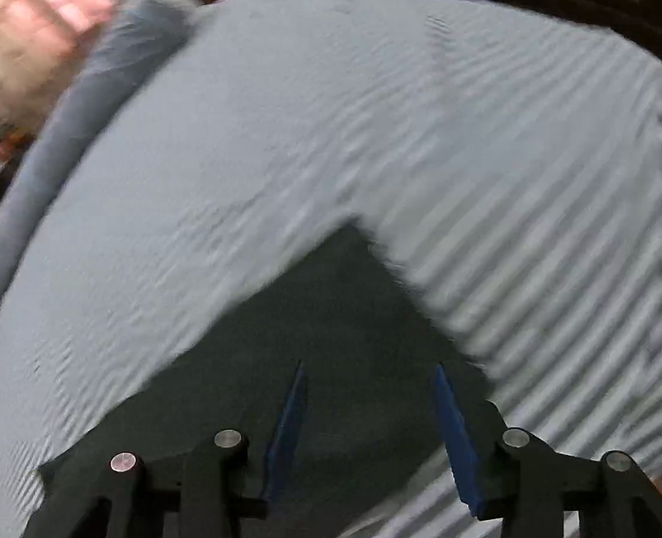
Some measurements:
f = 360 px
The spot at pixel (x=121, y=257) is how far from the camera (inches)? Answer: 16.2
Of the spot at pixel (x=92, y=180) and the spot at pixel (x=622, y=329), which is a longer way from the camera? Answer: spot at pixel (x=92, y=180)
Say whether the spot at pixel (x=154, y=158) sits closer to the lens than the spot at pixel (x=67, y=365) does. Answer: No.
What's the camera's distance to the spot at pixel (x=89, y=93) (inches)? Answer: 30.4
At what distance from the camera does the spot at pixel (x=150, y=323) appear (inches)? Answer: 12.8
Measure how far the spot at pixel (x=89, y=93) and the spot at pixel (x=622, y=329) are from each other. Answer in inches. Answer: 46.4
